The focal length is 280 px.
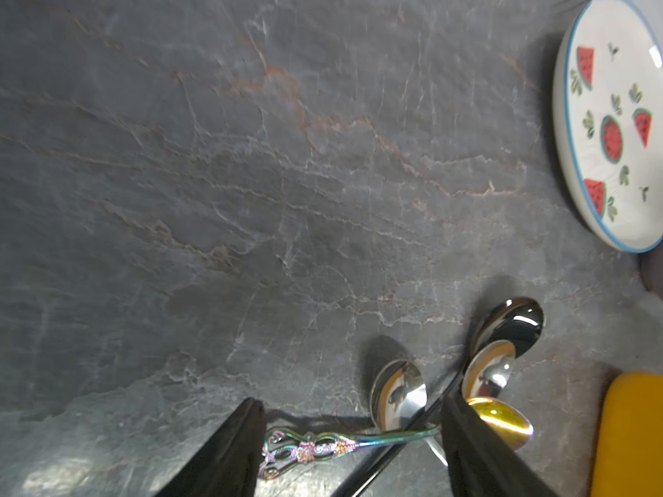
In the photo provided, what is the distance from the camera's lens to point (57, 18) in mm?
108

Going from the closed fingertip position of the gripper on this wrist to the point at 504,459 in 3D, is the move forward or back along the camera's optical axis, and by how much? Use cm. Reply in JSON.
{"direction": "back", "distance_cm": 3.3}

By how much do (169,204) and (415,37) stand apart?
0.537 feet

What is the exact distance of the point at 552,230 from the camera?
0.210 m

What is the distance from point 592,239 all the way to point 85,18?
13.90 inches

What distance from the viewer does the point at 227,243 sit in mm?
124

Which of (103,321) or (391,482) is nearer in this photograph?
(103,321)

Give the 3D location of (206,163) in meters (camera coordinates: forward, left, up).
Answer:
(0.123, 0.053, 0.033)

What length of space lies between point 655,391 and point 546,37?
0.279 m

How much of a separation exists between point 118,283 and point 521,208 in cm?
24.1

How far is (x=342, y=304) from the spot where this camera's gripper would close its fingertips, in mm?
54

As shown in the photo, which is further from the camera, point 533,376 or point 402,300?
point 533,376

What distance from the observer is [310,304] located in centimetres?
13.6

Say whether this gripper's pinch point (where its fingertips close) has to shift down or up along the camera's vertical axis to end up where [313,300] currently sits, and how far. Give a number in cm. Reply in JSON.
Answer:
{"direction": "up", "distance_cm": 2.8}

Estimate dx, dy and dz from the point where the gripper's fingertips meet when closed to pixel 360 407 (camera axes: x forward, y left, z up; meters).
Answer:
(0.049, -0.008, -0.026)

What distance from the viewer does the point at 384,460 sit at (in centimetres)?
14.6

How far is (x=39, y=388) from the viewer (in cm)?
10.1

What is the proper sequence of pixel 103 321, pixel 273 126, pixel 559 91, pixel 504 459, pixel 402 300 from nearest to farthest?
pixel 504 459 → pixel 103 321 → pixel 273 126 → pixel 402 300 → pixel 559 91

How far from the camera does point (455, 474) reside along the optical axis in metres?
0.080

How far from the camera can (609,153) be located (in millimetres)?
233

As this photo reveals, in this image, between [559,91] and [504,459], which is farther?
[559,91]

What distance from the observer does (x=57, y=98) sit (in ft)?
0.349

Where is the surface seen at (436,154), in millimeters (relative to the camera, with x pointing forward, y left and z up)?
(169, -66, 55)

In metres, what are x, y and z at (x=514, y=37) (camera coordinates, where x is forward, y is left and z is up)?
(0.202, -0.139, 0.150)

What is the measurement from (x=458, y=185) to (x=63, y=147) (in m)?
0.190

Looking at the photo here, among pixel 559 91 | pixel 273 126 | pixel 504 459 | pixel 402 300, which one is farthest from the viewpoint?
pixel 559 91

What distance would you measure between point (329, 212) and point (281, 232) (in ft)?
0.086
